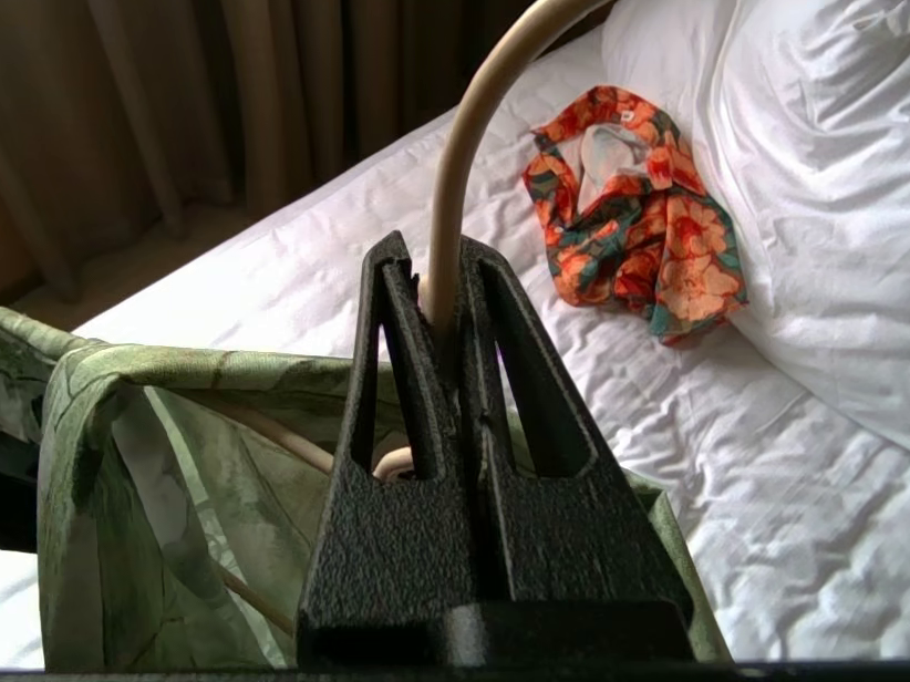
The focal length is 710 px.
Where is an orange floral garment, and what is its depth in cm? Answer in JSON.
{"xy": [636, 205], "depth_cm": 93.4}
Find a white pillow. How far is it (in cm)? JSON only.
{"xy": [891, 216], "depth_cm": 77.8}
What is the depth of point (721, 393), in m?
0.892
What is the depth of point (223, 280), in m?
1.003
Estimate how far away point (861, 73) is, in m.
0.791
